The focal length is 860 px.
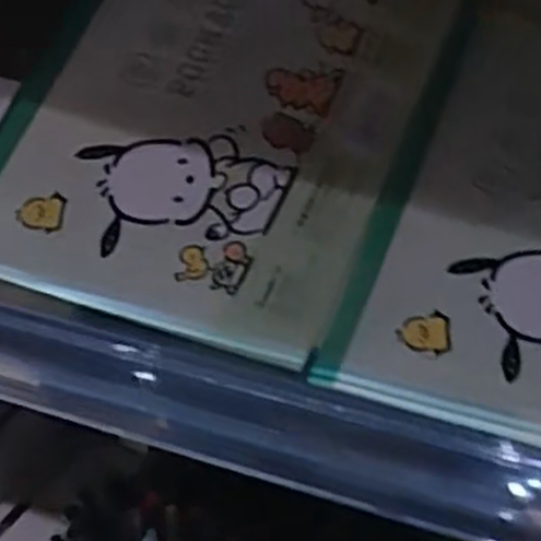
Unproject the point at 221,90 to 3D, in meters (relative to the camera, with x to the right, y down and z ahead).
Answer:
(-0.023, -0.087, 0.420)

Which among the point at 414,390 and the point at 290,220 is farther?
the point at 290,220

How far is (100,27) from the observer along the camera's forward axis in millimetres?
438

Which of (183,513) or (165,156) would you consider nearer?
(165,156)

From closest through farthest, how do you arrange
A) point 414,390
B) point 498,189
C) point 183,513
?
point 414,390 < point 498,189 < point 183,513

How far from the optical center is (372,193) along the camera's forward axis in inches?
15.33

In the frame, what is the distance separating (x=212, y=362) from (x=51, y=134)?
143 mm

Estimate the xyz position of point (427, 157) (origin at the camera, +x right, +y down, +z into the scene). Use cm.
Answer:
(7.3, -5.2, 39.6)

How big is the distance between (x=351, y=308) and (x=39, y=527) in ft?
1.104

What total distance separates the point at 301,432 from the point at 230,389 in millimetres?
35

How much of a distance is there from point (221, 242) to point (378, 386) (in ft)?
0.325

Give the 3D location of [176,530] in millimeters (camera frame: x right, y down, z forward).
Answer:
(-59, 164, 541)

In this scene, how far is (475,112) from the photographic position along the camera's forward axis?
405 mm

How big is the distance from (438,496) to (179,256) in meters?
0.150

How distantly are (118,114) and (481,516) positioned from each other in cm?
24.6

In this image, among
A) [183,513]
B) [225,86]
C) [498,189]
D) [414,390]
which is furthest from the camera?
[183,513]

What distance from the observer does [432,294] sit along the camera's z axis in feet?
1.166

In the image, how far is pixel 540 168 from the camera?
1.275 ft

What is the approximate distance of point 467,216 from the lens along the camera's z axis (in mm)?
375

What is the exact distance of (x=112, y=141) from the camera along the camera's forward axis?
1.357 ft

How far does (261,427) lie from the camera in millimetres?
354

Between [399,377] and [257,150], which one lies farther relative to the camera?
[257,150]

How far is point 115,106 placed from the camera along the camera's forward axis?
16.53 inches
